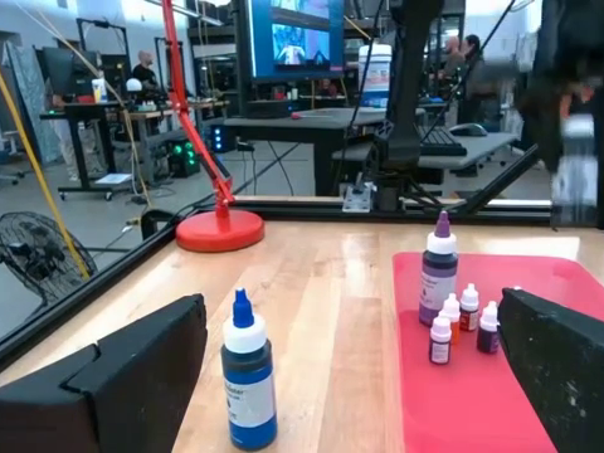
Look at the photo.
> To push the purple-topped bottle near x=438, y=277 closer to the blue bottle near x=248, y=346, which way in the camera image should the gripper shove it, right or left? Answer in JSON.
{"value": "left"}
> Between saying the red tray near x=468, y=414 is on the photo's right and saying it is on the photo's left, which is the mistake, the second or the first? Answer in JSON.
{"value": "the second"}
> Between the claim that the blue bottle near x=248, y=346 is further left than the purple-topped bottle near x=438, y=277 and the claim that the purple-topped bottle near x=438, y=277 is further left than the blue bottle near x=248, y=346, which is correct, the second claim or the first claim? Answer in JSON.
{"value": "the first claim"}
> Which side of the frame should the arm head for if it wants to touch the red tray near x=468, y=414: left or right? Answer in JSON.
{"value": "right"}
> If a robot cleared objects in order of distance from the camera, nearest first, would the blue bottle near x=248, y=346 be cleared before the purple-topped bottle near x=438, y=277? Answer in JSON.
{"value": "yes"}
